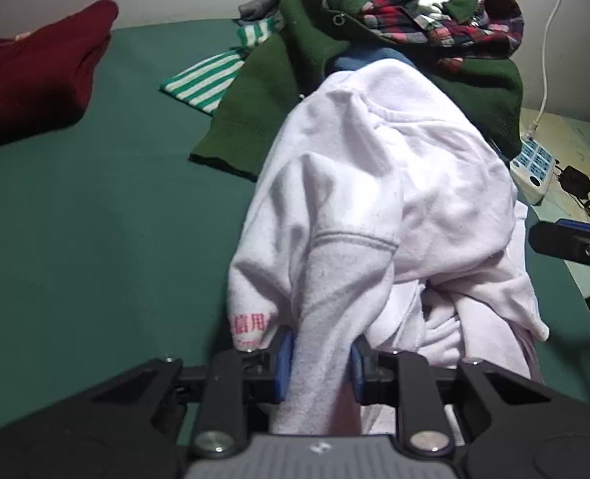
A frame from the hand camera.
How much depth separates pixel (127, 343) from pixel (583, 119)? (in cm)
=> Approximately 67.9 centimetres
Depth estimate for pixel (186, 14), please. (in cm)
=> Approximately 44.7 centimetres
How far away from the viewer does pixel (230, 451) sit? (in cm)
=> Approximately 5.7 centimetres
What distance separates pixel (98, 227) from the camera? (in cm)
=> Approximately 24.3 centimetres
